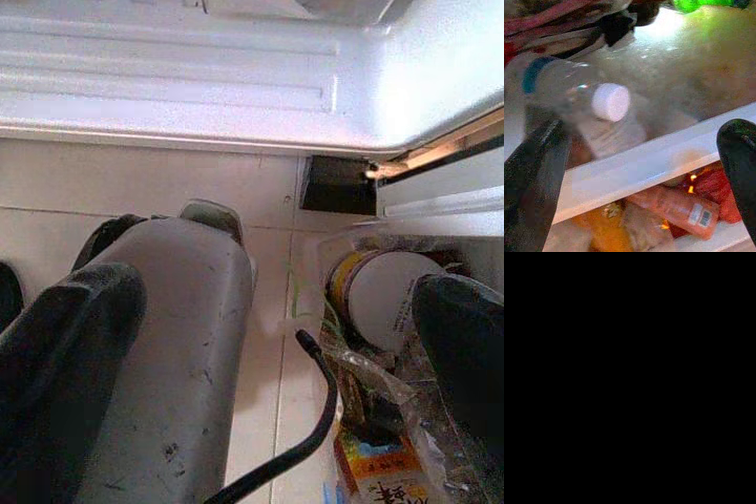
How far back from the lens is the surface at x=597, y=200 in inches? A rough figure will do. around 6 inches
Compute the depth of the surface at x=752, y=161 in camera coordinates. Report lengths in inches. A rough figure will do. around 3 inches
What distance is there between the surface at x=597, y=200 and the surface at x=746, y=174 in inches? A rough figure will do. around 4 inches
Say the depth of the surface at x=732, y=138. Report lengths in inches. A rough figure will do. around 4 inches
